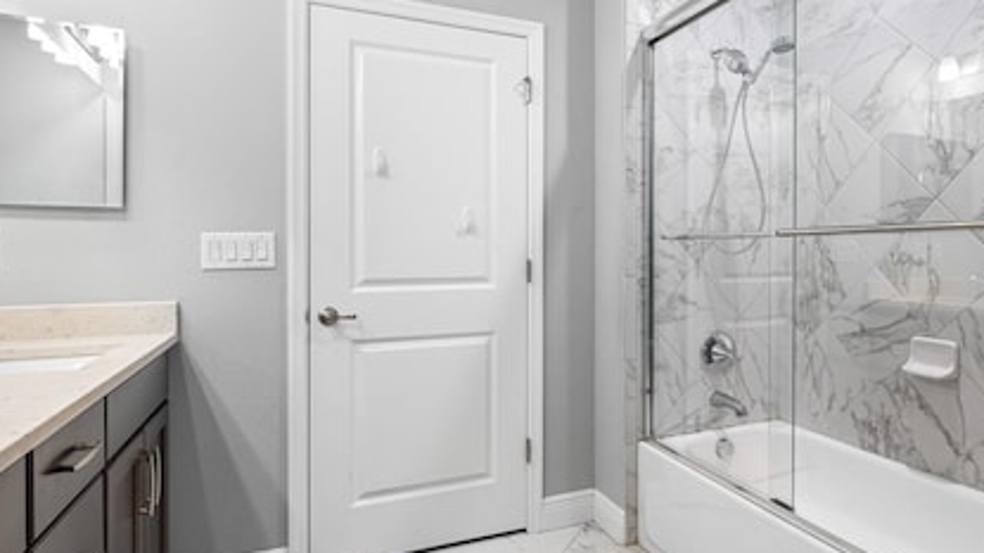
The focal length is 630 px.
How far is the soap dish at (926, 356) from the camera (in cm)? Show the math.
Edge pixels: (901, 364), (959, 364)
Actual size ≈ 18.6 cm
Size in pixels = 959 - 901 = 58 px
Distance = focal length * actual size / size in pixels = 630 * 18.6 / 58 = 202.0 cm
